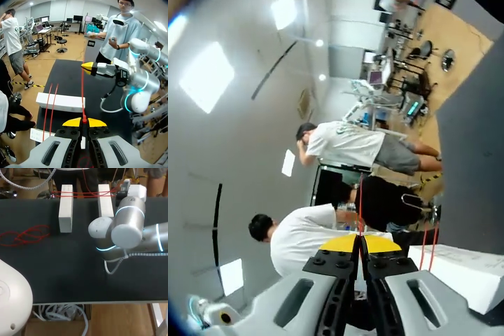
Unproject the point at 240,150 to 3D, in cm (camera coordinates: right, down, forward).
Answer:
(-142.4, -26.2, 183.5)

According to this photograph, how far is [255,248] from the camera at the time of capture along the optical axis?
2367 mm

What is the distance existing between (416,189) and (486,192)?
2007 millimetres

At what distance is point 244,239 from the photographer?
203.4cm

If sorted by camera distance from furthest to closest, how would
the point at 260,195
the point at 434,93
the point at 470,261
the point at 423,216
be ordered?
the point at 260,195, the point at 434,93, the point at 423,216, the point at 470,261

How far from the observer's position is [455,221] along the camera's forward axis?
270 millimetres

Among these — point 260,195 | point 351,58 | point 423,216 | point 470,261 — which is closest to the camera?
point 470,261

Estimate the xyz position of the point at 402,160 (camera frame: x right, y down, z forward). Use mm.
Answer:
(555, -65, 1157)

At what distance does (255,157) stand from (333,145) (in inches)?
68.18

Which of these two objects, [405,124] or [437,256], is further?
[405,124]

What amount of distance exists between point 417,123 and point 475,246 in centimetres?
250.1

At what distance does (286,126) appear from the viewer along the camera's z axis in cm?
317.4

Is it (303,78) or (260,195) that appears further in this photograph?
(303,78)

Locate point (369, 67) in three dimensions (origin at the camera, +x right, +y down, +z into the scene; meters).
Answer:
(1.104, -3.799, 4.514)

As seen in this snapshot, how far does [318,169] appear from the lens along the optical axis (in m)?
5.84

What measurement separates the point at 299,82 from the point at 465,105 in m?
3.65

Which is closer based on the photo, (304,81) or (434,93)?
(434,93)

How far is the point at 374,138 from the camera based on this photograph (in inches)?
47.45

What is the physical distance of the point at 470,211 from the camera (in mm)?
222

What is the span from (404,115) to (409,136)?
0.42 meters

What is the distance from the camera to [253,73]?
5.129ft

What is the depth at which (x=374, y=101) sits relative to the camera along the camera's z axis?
2402 mm

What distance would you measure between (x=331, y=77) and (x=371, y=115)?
3.57 meters
